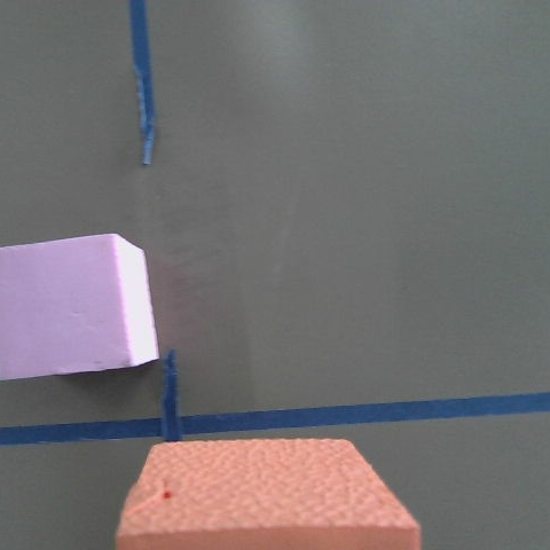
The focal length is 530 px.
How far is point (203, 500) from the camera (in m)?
0.118
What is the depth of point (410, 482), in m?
0.275
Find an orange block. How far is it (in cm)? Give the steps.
Location: (246, 493)
Opposite edges: (128, 494), (392, 494)
Apparent size = 392 − 128 = 264 px
Actual size ≈ 5.9 cm
Depth = focal length × actual size / apparent size = 530 × 5.9 / 264 = 11.8 cm
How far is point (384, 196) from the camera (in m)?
0.289
